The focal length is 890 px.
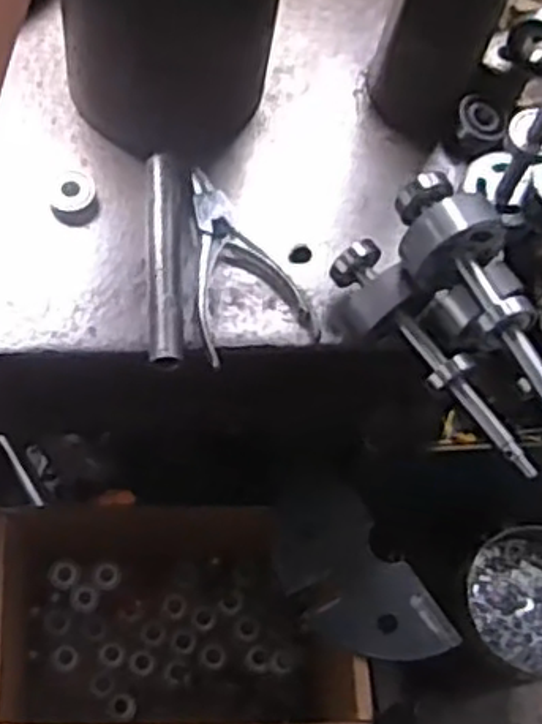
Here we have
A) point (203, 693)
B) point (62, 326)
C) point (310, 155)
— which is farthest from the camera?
point (203, 693)

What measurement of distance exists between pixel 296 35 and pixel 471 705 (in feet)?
2.148

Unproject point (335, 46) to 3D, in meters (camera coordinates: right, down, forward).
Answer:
(0.040, -0.211, 0.664)

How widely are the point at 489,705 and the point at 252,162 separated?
24.27 inches

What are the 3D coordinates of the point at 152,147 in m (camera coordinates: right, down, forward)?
(-0.077, -0.132, 0.584)

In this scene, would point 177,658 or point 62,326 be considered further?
point 177,658

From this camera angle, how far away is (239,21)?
1.769 ft

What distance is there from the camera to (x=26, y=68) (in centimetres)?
62.1

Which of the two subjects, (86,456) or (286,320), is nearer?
(286,320)

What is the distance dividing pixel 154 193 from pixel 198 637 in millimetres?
489

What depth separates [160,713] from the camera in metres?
0.826

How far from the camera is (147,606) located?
0.885m

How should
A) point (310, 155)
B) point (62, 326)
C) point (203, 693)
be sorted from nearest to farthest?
point (62, 326)
point (310, 155)
point (203, 693)

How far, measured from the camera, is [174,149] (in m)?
0.580

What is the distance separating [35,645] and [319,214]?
0.510 meters

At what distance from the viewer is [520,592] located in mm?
789

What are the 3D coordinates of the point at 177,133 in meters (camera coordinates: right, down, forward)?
(-0.060, -0.137, 0.574)

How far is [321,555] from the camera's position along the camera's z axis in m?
0.746

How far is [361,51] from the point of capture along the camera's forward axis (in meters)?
0.668

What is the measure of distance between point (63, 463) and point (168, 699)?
0.263m

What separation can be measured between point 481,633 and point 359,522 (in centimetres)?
13.7

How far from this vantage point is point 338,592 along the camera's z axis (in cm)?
73.2

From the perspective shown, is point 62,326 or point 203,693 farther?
point 203,693
